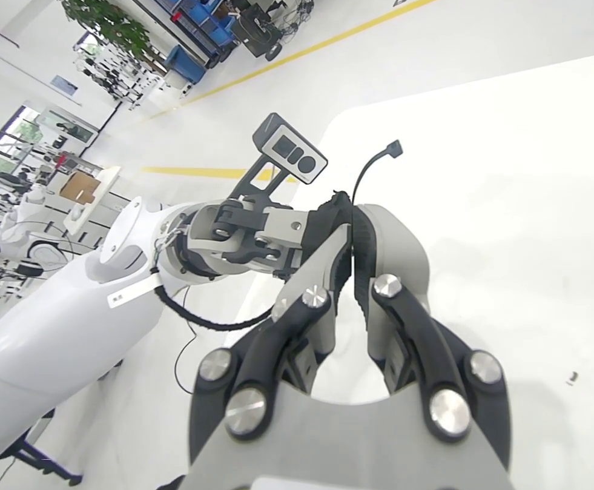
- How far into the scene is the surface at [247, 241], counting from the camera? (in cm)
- approximately 18.2 centimetres
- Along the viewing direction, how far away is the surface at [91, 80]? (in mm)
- approximately 5606 millimetres
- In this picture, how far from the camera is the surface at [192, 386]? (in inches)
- approximately 72.1 inches
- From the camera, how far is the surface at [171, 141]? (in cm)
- approximately 447.3 centimetres
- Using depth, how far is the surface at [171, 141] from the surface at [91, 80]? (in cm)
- approximately 259.3 centimetres
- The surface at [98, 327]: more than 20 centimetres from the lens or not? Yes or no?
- yes
